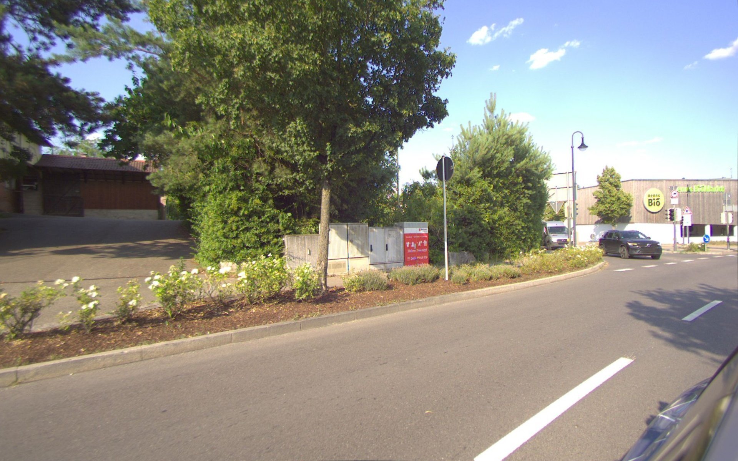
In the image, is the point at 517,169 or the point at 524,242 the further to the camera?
the point at 524,242

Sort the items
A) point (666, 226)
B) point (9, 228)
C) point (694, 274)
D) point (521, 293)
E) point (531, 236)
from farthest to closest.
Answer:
point (666, 226) > point (531, 236) > point (9, 228) > point (694, 274) > point (521, 293)

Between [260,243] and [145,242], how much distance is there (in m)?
7.20

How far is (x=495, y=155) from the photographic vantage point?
1584 centimetres

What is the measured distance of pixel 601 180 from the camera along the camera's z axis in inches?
1973

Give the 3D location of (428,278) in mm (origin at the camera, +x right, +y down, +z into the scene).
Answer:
(1529, 1198, 9119)

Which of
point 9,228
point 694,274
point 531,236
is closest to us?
point 694,274

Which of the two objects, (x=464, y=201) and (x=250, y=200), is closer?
(x=250, y=200)

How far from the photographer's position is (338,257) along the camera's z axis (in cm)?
1072

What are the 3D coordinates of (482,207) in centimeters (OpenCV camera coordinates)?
(481, -74, 1543)

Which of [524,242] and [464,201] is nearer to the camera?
[464,201]

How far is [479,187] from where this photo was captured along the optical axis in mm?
14887

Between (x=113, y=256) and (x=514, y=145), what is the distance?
1581cm

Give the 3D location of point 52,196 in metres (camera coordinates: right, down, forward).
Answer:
(-26.08, -2.39, 31.96)

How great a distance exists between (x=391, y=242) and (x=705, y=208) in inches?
2314

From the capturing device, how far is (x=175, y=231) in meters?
18.7

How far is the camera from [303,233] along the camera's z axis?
10.3 metres

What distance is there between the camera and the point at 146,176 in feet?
31.8

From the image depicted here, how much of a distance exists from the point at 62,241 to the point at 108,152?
389cm

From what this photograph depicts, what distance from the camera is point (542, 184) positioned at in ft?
68.6

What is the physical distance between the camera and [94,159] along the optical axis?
33.1 metres

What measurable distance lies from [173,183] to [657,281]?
529 inches

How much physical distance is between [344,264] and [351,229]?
38.7 inches
